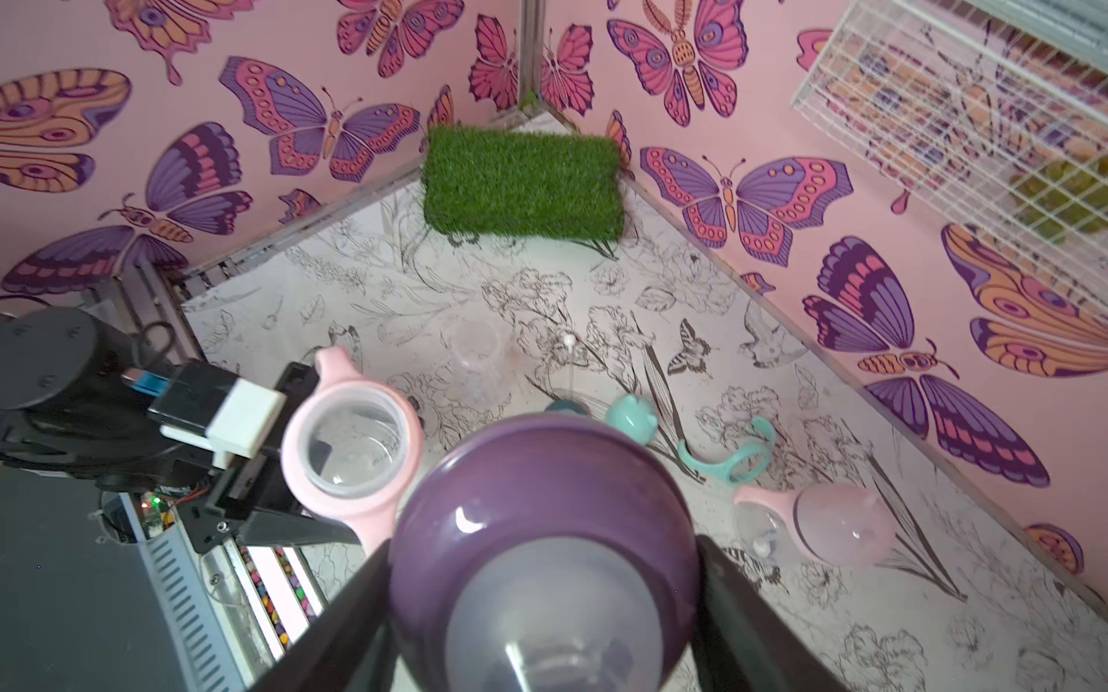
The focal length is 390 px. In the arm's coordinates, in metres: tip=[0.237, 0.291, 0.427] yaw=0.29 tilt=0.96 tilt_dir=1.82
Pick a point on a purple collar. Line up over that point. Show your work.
Purple collar: pixel (539, 480)
Going straight down, the gripper lands at: (546, 561)
Offset right in the image: about -0.004 m
Offset up in the image: about 0.013 m
Image right, in the arm's axes = (cos(yaw), sin(yaw)) = (cos(0.29), sin(0.29)) = (0.958, 0.286)
Image up, in the arm's axes = (-sin(yaw), cos(yaw)) = (-0.286, 0.958)
Move = offset right * image right + offset up * image up = -0.004 * (0.958, 0.286) + 0.013 * (-0.286, 0.958) = (-0.008, 0.011) m
Goal = tip + move = (0.237, 0.291) + (-0.008, 0.011) = (0.229, 0.302) m
Distance to move = sqrt((-0.008)^2 + 0.011^2) = 0.014 m
Lined up before the move (within 0.02 m)? 0.014 < 0.02, so yes
